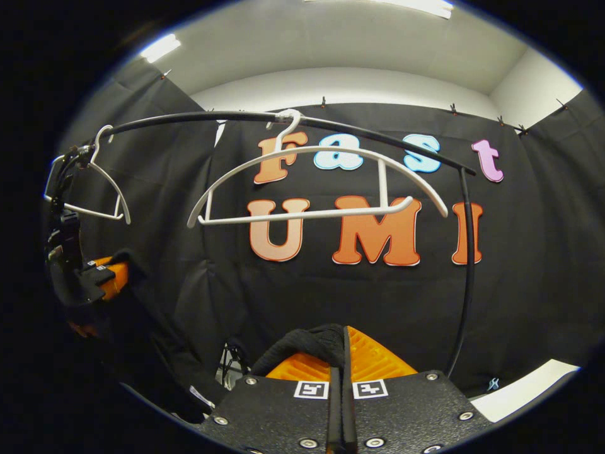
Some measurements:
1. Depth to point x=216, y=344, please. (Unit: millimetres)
The depth is 864 millimetres.
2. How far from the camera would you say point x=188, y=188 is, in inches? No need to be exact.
38 inches.
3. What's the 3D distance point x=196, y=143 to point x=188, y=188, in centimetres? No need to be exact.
They're about 32 centimetres apart.
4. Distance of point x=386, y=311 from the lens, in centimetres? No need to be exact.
I'd say 68 centimetres.
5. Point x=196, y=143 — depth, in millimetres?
Maybe 978 millimetres.
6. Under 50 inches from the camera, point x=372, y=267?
yes
